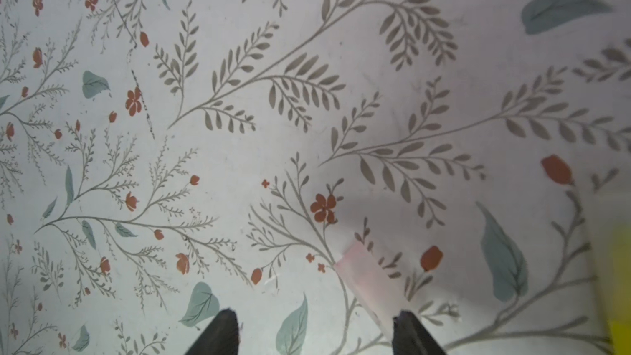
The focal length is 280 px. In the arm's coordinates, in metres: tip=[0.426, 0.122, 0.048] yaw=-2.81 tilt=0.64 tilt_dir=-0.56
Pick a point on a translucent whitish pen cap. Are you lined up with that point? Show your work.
Translucent whitish pen cap: pixel (358, 270)
Spot straight below the gripper: (344, 289)
Gap right in the image ≈ 0.006 m
Gap up in the image ≈ 0.009 m
Image right, in the arm's axes = (cos(yaw), sin(yaw)) = (cos(-2.81), sin(-2.81)) = (-0.946, -0.326)
Image up, in the arm's axes = (-sin(yaw), cos(yaw)) = (0.326, -0.946)
Move = gap right × image right + gap up × image up = 0.006 × (-0.946, -0.326) + 0.009 × (0.326, -0.946) = (-0.003, -0.010) m
Goal = tip + move = (0.426, 0.122) + (-0.003, -0.010) = (0.423, 0.112) m
Distance to move = √((-0.003)² + (-0.010)²) = 0.010 m
Lined up (within 0.02 m)? 0.010 < 0.02, so yes
